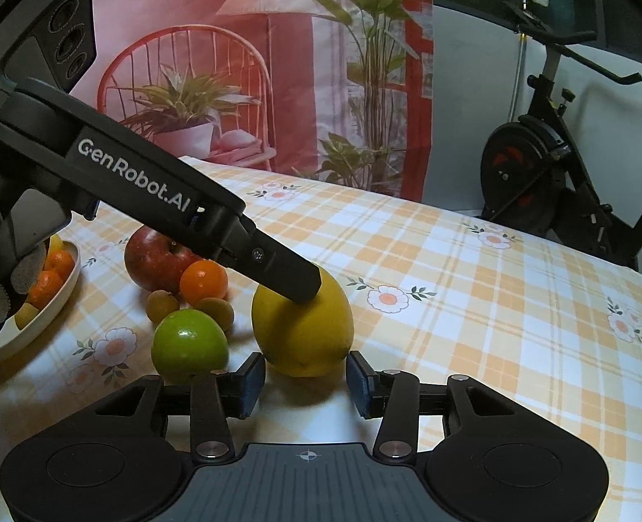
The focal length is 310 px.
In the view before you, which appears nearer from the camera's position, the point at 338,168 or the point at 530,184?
the point at 338,168

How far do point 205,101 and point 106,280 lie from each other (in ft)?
1.688

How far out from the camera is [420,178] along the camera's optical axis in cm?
96.3

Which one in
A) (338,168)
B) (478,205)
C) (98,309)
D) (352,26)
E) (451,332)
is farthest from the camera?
(478,205)

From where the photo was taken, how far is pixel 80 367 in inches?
6.59

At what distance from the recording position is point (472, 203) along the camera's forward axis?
1.417 metres

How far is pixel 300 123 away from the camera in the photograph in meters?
0.728

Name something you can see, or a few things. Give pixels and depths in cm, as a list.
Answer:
- green apple (189, 347): 14.3 cm
- lemon (302, 331): 12.4 cm
- red apple (151, 255): 20.3 cm
- pale plate (47, 315): 18.1 cm
- mandarin (203, 281): 20.5 cm
- printed backdrop (277, 77): 63.7 cm

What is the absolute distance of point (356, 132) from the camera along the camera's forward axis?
79.5 centimetres

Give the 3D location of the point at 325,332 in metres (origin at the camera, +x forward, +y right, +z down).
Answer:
(0.126, 0.002, 0.030)

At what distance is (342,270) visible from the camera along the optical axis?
10.06 inches

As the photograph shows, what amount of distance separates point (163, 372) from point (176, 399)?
7.8cm

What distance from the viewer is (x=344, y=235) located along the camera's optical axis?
1.001 ft

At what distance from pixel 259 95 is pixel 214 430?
2.409ft

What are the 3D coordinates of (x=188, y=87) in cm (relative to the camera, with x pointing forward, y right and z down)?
(56.4, -28.4, -39.1)

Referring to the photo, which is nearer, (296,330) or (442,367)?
(296,330)

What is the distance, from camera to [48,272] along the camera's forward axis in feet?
0.680

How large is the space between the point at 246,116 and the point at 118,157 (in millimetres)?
692
